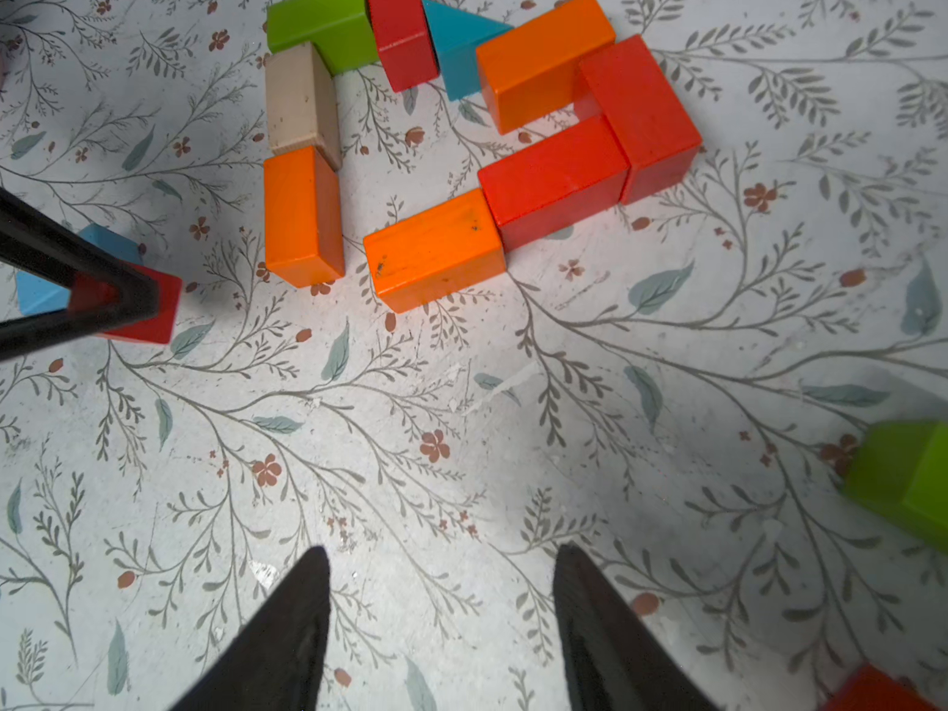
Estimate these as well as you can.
How far laterally do the gripper fingers have to travel to be aligned with the red block @ [622, 86]? [centimeters] Leave out the unit. Use signs: + is right.
Answer:
7.6
How far laterally do the gripper fingers have to travel to be aligned with the orange brick @ [305, 233]? [centimeters] Leave out the unit. Use signs: + is right.
Answer:
-7.1
How far laterally do the gripper fingers have to travel to be aligned with the orange block @ [439, 251]? [centimeters] Leave out the unit. Count right as positive.
Answer:
-0.5
How far laterally do the gripper fingers have to travel to be aligned with the tan block @ [301, 91]? [centimeters] Leave out the unit. Use signs: + is right.
Answer:
-8.1
How far forward is the orange brick @ [305, 233], measured from the fingertips along where the gripper points? [centimeters] Leave out the unit.
Answer:
13.7
How far forward, along the gripper's axis, is the red block @ [622, 86] from the tips of the jaws? [centimeters] Leave out the unit.
Answer:
14.7
how far do I still have to push forward to be even with the orange block @ [439, 251]
[centimeters] Leave out the unit.
Answer:
11.6
Estimate the distance between the camera and the tan block @ [301, 91]. [centimeters] Leave out the unit.
Answer:
22.2
